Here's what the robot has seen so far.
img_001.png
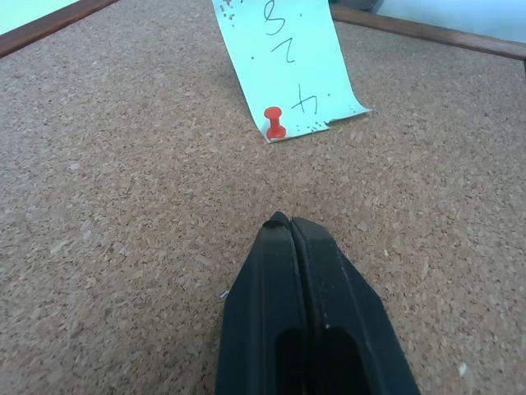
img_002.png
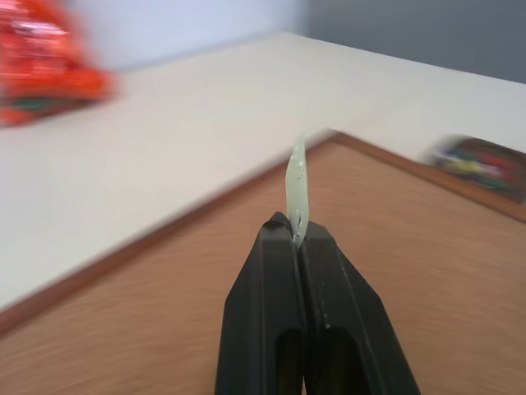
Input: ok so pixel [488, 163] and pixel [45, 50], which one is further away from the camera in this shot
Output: pixel [45, 50]
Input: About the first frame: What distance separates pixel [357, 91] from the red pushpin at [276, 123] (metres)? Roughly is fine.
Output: 0.06 metres
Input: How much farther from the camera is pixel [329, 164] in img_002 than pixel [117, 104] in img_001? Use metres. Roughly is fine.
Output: 0.16 metres
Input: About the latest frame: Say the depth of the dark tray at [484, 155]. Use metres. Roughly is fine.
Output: 0.32 metres
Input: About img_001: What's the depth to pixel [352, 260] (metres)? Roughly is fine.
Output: 0.10 metres
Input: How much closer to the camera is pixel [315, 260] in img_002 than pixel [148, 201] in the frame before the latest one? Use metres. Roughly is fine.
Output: 0.04 metres
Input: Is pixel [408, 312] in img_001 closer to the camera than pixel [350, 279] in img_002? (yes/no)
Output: no
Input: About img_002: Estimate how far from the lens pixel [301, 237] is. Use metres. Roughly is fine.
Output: 0.08 metres
